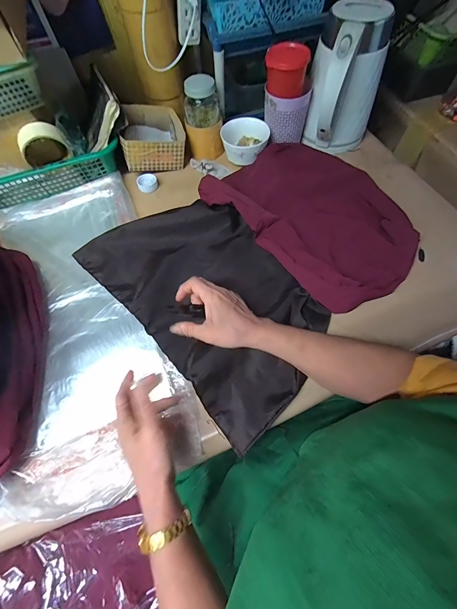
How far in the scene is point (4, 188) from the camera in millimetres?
551

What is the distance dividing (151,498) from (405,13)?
1122mm

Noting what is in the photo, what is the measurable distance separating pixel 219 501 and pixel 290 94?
2.347 ft

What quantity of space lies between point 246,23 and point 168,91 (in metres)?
0.208

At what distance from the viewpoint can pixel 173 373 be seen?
0.411 m

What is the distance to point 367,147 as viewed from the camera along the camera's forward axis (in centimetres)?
63.6

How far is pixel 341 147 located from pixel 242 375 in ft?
1.845

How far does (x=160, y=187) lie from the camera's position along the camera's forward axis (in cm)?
60.1

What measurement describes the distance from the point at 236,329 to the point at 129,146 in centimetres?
44.5

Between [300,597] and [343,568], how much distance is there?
3.5 cm

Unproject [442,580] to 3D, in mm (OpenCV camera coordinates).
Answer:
(114, 147, 147)

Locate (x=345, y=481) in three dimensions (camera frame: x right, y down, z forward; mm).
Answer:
(91, 137, 215)

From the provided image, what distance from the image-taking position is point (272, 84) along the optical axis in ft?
1.743

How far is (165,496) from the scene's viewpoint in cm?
28.6

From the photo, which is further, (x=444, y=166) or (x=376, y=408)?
(x=444, y=166)

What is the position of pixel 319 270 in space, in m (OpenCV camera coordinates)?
(0.140, -0.052, 0.423)

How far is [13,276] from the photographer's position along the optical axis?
1.440 feet

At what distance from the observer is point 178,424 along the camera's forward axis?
0.380 meters

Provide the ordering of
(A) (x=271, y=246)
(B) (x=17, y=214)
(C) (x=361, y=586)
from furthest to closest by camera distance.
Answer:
(B) (x=17, y=214) > (A) (x=271, y=246) > (C) (x=361, y=586)

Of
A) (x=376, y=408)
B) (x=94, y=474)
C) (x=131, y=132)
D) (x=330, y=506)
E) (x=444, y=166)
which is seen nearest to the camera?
(x=330, y=506)

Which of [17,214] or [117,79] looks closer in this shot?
[17,214]

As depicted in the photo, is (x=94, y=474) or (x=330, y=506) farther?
(x=94, y=474)

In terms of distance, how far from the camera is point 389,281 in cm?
45.4
